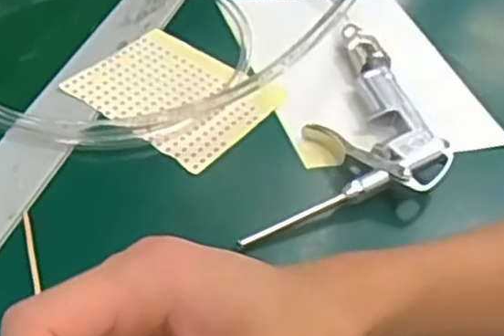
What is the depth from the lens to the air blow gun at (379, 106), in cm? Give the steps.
Edge pixels: (354, 23), (244, 248)
Actual size across the view ≈ 15.2 cm
Apparent size = √((354 - 244)² + (248 - 23)²) = 250 px
Focal length ≈ 700 px
Depth = focal length · actual size / apparent size = 700 · 15.2 / 250 = 42.6 cm
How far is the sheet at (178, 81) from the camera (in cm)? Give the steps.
Edge pixels: (59, 86), (284, 98)
Actual size across the view ≈ 14.7 cm
Apparent size = √((284 - 59)² + (98 - 86)²) = 225 px
Depth = focal length · actual size / apparent size = 700 · 14.7 / 225 = 45.7 cm
